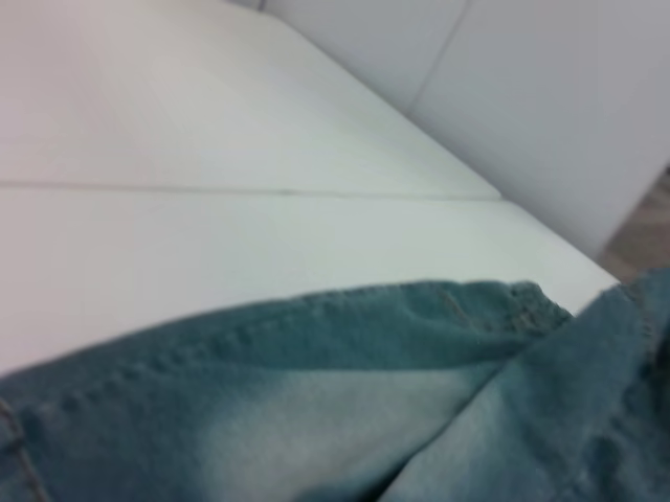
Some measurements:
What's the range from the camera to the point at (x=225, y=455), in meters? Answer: 0.289 m
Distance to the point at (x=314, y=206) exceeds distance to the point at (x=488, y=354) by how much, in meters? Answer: 0.109 m
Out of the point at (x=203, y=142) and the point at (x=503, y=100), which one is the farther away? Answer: The point at (x=503, y=100)
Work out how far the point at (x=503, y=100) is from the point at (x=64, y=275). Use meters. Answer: 0.818 m
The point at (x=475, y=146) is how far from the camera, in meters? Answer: 1.038 m
